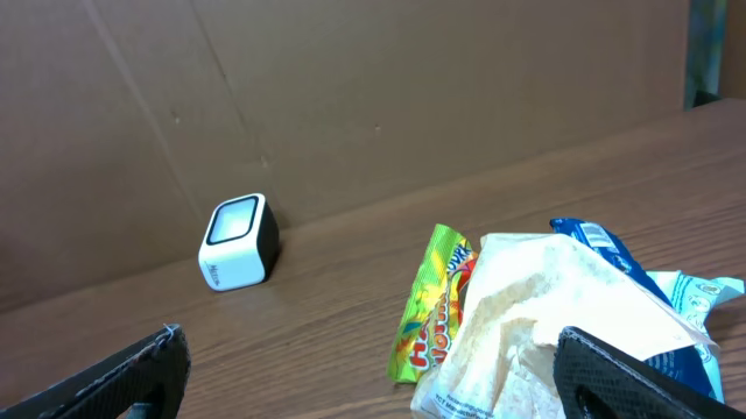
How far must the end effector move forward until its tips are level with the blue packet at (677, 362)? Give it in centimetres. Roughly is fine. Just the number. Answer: 7
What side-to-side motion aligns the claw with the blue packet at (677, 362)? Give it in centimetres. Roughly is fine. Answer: 15 to the right
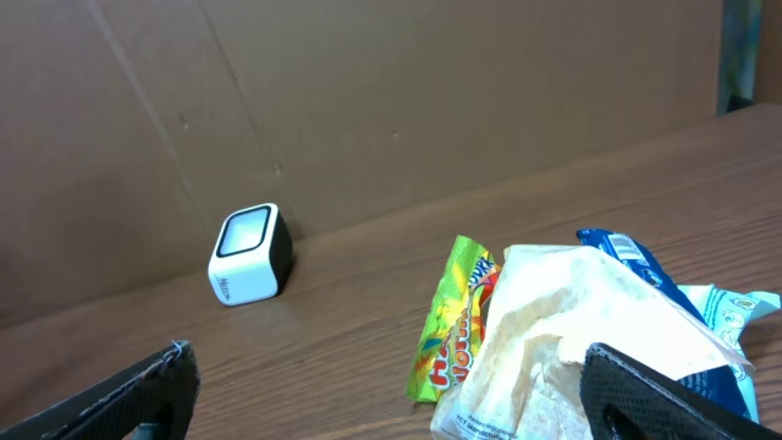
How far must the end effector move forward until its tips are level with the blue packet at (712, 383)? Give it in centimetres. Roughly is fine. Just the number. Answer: 6
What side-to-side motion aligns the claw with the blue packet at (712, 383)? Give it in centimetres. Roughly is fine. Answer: 15 to the right
